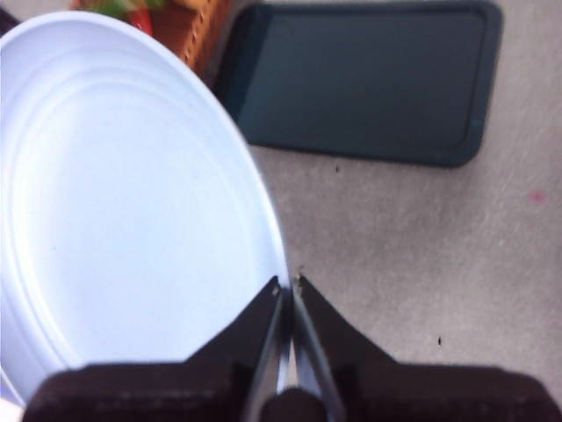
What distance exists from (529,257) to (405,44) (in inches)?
8.53

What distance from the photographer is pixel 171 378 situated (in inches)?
2.18

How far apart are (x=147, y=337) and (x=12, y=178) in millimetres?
102

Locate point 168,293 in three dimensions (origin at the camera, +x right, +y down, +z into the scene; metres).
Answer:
(-0.054, 0.038, 0.179)

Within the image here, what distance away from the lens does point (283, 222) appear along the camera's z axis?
14.57 inches

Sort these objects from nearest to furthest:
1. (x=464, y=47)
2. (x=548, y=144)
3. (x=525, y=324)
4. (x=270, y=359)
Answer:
(x=270, y=359), (x=525, y=324), (x=548, y=144), (x=464, y=47)

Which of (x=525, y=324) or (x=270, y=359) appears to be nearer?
(x=270, y=359)

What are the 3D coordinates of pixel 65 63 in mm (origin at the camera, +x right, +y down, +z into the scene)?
(-90, -59, 160)

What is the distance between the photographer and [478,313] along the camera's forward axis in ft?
0.98

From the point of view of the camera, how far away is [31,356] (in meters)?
0.20

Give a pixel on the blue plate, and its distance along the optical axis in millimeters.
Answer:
(123, 202), 178 millimeters

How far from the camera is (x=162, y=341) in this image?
18.5 cm

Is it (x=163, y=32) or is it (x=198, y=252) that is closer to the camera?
(x=198, y=252)

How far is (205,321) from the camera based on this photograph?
0.564 ft

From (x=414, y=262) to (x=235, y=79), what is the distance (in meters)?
0.26

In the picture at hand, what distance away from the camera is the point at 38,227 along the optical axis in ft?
0.66

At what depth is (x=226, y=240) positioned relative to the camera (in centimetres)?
16.0

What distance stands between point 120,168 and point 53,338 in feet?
0.34
